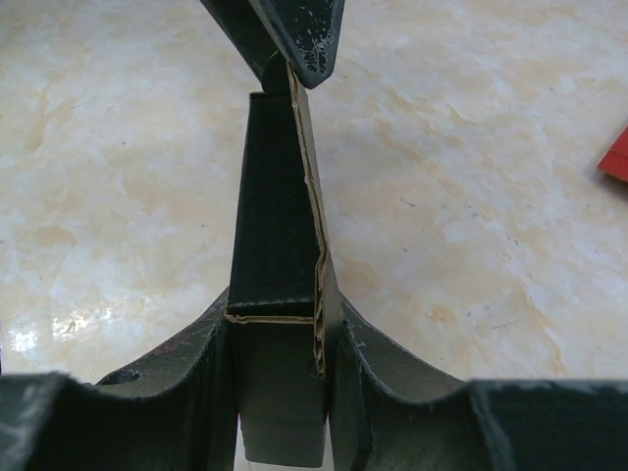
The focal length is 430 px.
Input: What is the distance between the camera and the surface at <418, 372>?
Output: roughly 0.080 meters
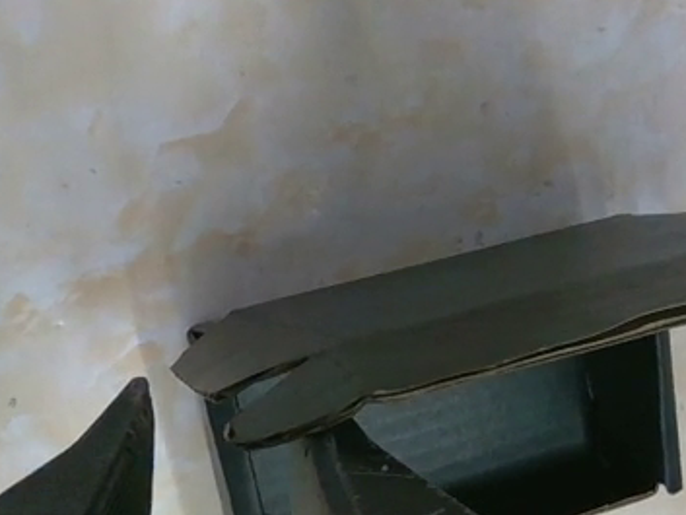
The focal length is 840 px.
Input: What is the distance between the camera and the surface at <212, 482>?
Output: roughly 0.235 meters
